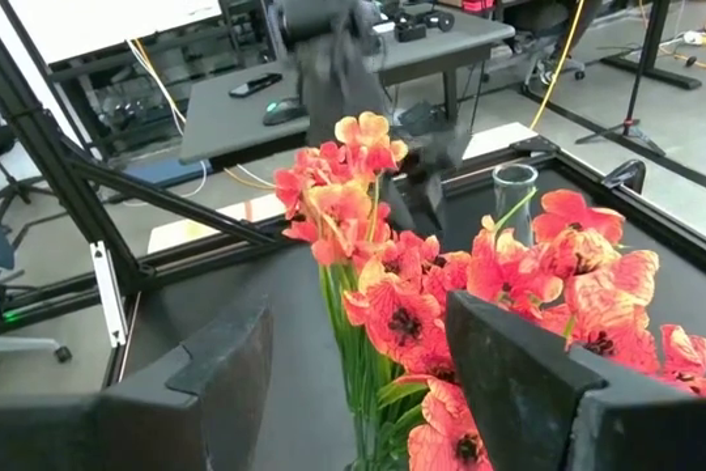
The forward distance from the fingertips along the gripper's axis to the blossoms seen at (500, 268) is 46mm.
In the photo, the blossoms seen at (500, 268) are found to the right of the gripper.
